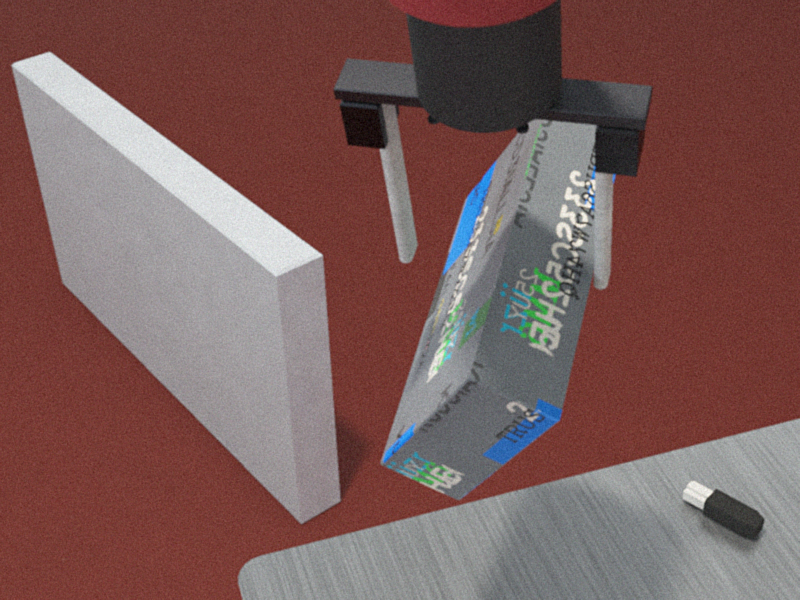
The depth of point <104, 237> is 187 cm.
The plug seen at <725, 510> lies at a distance from the box seen at <502, 314> of about 31 cm.
Measured from the camera, the box seen at <502, 314> is 49 cm away.
When point <476, 138> and the plug seen at <725, 510> are compared by camera distance, the farther is point <476, 138>.
Point <691, 498> appears at a camera distance of 74 cm.
